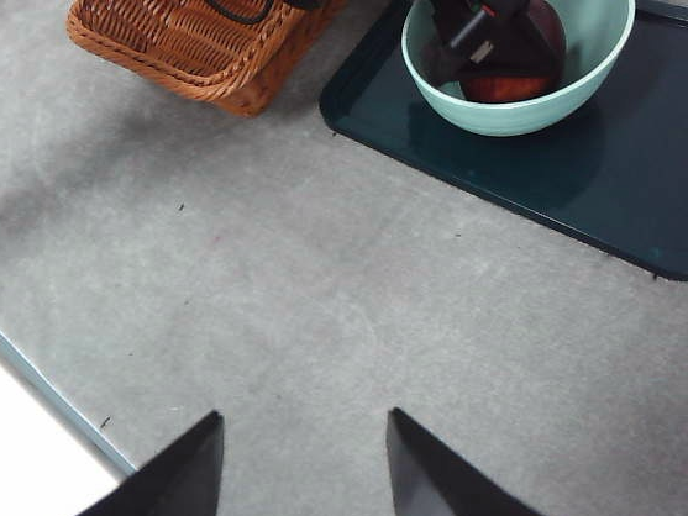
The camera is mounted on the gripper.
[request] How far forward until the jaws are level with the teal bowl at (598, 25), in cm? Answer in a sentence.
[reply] The approach-axis offset between the TCP and the teal bowl at (598, 25) is 24.3 cm.
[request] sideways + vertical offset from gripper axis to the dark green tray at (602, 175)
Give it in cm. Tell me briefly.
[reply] Shift 16.9 cm to the right and 2.0 cm up.
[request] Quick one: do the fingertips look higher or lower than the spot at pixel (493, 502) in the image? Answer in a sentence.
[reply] In the image, the fingertips appear higher than the spot at pixel (493, 502).
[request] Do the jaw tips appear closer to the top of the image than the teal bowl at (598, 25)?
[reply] No.
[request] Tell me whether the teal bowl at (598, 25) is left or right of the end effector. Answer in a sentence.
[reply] Horizontally, the teal bowl at (598, 25) is offset from the gripper to the right.
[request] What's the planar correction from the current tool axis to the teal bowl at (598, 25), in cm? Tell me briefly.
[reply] Shift 16.6 cm to the right and 10.0 cm up.
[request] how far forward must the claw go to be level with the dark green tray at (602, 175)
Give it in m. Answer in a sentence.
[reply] The approach depth from the fingertips to the dark green tray at (602, 175) is about 0.216 m.
